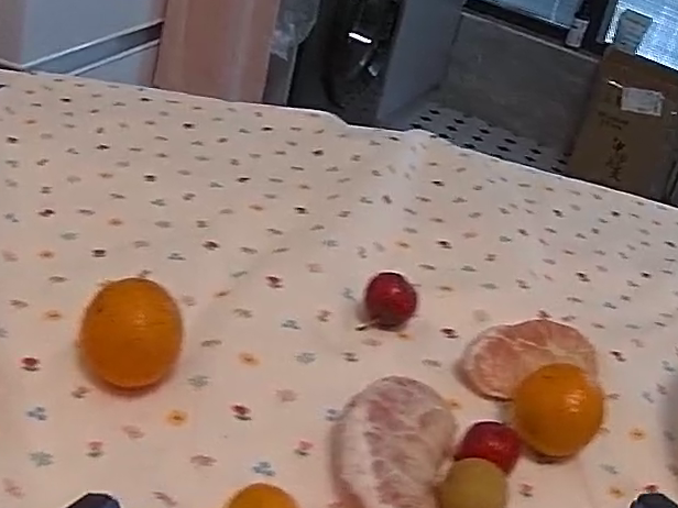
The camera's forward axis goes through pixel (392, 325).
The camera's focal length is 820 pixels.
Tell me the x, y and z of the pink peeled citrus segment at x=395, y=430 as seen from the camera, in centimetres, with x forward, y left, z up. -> [29.9, -0.6, -4.4]
